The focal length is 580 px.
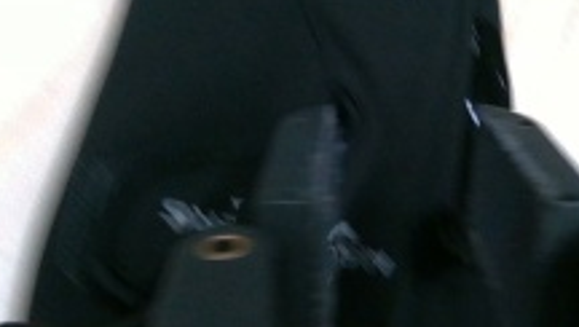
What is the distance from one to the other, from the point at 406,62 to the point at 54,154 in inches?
3.89

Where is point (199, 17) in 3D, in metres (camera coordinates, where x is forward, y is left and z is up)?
(0.170, 0.026, 0.043)

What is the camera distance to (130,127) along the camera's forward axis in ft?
0.515

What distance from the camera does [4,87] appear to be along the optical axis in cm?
17.2

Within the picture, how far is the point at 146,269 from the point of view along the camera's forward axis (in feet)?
0.448

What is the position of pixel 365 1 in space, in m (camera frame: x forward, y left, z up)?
(0.168, -0.023, 0.048)

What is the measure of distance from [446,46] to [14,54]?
125 millimetres

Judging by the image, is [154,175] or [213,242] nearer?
[213,242]

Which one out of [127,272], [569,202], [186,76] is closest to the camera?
[569,202]

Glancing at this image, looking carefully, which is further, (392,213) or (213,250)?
(392,213)

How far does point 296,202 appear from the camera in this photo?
0.253 feet

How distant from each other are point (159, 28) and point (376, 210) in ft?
0.270

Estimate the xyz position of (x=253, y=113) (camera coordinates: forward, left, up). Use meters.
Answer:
(0.161, 0.010, 0.014)

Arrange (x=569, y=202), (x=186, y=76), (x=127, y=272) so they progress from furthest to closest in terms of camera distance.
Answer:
(x=186, y=76), (x=127, y=272), (x=569, y=202)

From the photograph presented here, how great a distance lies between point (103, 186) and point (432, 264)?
82 millimetres

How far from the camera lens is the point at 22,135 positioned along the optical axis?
0.167 metres

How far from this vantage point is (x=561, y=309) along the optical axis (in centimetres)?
7.5

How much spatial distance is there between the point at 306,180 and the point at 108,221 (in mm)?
78

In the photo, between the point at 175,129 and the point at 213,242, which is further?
the point at 175,129

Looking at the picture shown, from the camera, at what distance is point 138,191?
0.149 m

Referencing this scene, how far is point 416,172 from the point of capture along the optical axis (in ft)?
0.475

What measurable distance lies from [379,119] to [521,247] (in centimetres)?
7.9

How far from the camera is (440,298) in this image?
135mm
